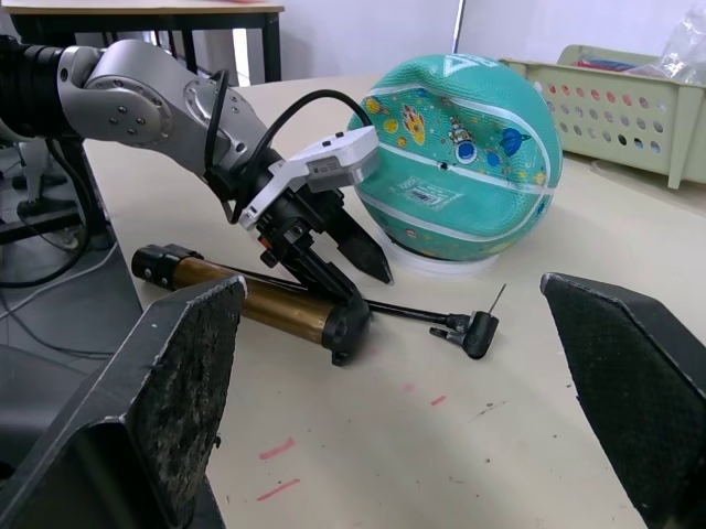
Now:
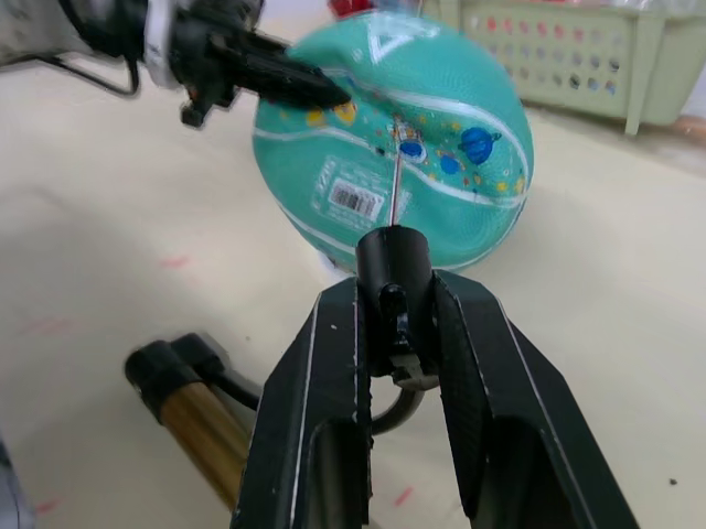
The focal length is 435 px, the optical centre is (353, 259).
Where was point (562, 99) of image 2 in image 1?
[611, 154]
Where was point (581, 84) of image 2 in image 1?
[629, 142]
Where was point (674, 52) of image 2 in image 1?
out of view
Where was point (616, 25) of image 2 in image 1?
[660, 93]
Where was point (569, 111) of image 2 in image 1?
[618, 168]
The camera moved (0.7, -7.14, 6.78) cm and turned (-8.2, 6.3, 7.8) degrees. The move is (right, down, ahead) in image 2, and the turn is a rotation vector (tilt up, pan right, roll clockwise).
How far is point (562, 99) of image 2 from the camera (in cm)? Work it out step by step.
Same point in image 1: (611, 154)
Lens distortion: small
Without the rotation = (611, 154) rotated by (8.2, -6.3, -7.8) degrees = (541, 62)
Shift in y = 62 - 99 = -37 px
Pixels from centre = 62 - 259 = -197 px
Depth = (focal length * move down - pixels from centre * move ahead) / shift = (435 * (-7.14) - (-197) * 6.78) / (-37) = (-3105.9 - (-1335.66)) / (-37) = -1770.24 / (-37) = 47.8 cm
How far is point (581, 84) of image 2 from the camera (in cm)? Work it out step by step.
Same point in image 1: (629, 142)
Lens distortion: small
Without the rotation = (629, 142) rotated by (8.2, -6.3, -7.8) degrees = (557, 48)
Shift in y = 48 - 84 = -36 px
Pixels from centre = 48 - 259 = -211 px
Depth = (focal length * move down - pixels from centre * move ahead) / shift = (435 * (-7.14) - (-211) * 6.78) / (-36) = (-3105.9 - (-1430.58)) / (-36) = -1675.32 / (-36) = 46.5 cm
